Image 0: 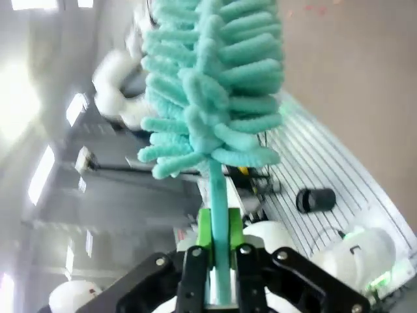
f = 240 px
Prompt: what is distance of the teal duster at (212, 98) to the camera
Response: Roughly 10 cm.

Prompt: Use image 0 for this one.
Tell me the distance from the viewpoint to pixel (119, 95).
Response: About 85 cm.

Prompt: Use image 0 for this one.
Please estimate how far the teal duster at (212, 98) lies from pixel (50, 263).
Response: Estimated: 286 cm.

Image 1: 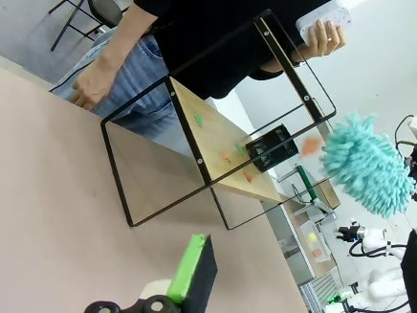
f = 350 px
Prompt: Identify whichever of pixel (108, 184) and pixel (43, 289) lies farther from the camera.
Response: That's pixel (108, 184).

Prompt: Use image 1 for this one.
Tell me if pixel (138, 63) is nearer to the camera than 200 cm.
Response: yes

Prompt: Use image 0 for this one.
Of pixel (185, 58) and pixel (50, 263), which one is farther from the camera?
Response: Pixel (50, 263) is farther.

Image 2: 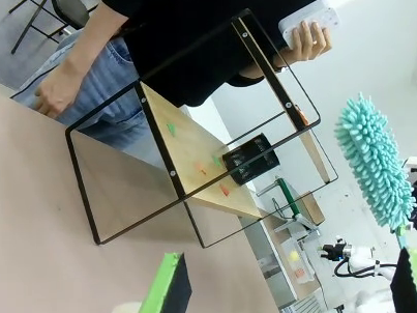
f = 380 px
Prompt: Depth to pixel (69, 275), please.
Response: About 55 cm.

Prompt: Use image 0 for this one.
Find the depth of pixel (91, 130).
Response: Looks like 412 cm.

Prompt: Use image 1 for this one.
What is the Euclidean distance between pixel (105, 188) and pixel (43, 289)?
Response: About 33 cm, straight-line.

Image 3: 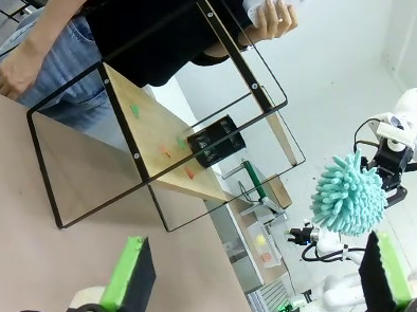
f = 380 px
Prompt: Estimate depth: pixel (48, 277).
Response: Close to 55 cm.

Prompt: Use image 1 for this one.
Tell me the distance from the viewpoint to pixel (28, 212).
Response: The depth is 44 cm.

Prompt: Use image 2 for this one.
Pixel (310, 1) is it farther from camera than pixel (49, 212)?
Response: yes

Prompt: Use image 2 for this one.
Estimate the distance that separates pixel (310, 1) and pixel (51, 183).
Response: Looks like 69 cm.

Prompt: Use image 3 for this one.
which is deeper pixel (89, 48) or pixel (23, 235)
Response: Pixel (89, 48) is further away.

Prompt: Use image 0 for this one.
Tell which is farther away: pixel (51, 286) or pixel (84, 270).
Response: That's pixel (84, 270).

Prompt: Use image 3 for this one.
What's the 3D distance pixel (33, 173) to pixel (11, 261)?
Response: Best guess: 24 cm.

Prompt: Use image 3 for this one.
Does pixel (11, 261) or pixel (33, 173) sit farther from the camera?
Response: Farther: pixel (33, 173)

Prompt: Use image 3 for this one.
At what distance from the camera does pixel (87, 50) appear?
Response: 78 cm.

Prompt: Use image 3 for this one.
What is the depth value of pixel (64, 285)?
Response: Looks like 59 cm.

